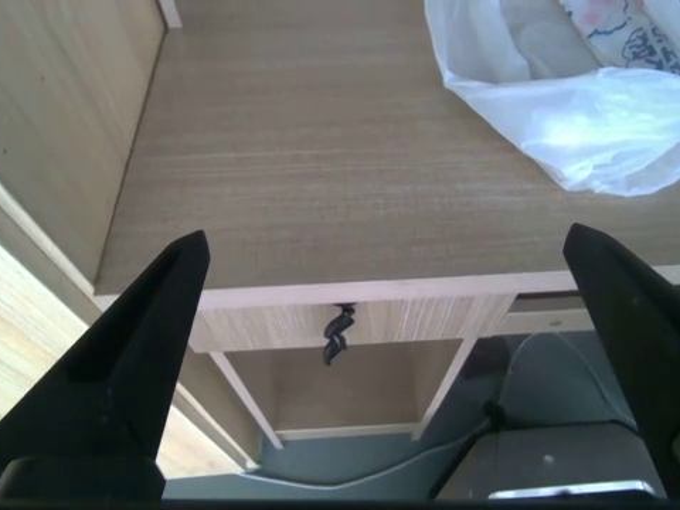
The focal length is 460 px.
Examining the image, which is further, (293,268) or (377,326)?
(377,326)

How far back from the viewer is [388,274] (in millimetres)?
318

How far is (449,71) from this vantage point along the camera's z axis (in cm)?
38.5

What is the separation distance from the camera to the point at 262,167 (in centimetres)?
37.5

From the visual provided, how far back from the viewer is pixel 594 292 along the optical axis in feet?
0.37

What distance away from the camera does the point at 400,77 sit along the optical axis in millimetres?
442

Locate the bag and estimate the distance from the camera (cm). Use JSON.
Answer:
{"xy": [598, 99], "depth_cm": 31.5}

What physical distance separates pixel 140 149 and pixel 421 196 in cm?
23.2

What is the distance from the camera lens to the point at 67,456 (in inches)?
2.72

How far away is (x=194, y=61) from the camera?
45.4 centimetres

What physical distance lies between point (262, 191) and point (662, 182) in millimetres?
292

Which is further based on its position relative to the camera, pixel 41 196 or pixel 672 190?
pixel 672 190

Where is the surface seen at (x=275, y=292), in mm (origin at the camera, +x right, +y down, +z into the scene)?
(-43, 26, 318)

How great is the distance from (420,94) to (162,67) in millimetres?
246

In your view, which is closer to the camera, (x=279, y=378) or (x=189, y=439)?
(x=189, y=439)

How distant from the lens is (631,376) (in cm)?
9.9

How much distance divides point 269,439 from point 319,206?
2.239 ft

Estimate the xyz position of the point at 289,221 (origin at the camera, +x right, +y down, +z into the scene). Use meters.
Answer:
(-0.037, -0.024, 0.344)
